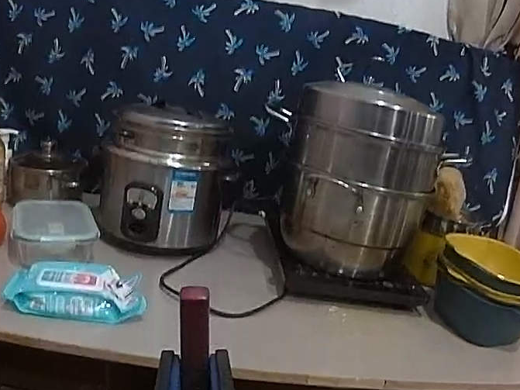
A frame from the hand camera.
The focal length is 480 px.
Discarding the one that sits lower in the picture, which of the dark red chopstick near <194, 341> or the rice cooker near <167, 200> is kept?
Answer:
The rice cooker.
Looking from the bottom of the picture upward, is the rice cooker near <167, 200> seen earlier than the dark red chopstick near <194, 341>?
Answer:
No.
